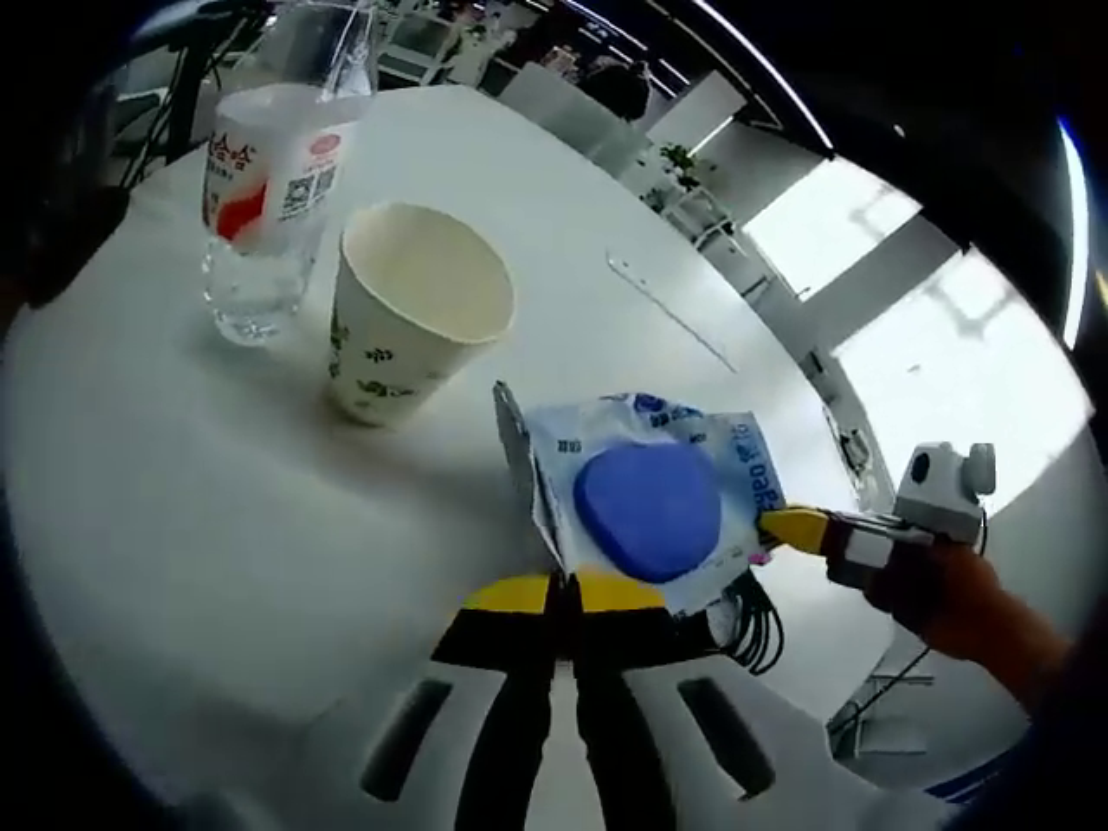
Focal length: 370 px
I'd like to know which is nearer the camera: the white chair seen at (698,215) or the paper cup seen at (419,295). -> the paper cup
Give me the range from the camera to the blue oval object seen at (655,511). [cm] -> Close to 17.6 centimeters.
